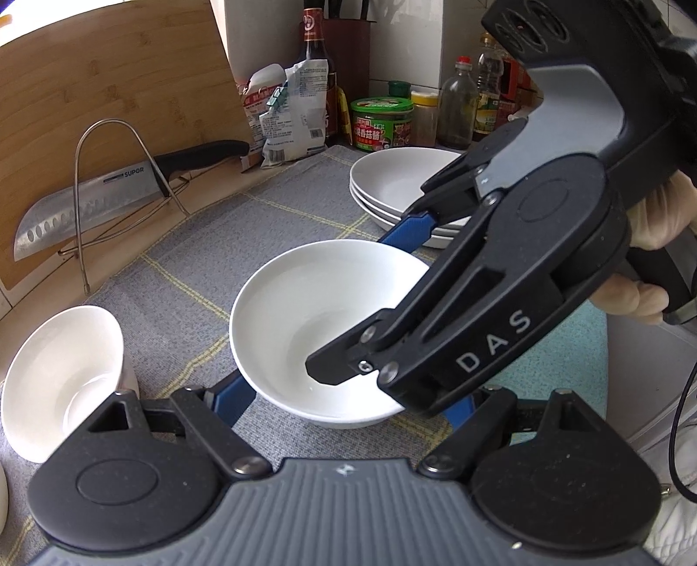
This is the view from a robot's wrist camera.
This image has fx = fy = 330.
Estimate the distance between the camera and the plain white bowl seen at (305,322).

around 18.2 cm

For this image, determine the depth of the green tin.

around 44.3 cm

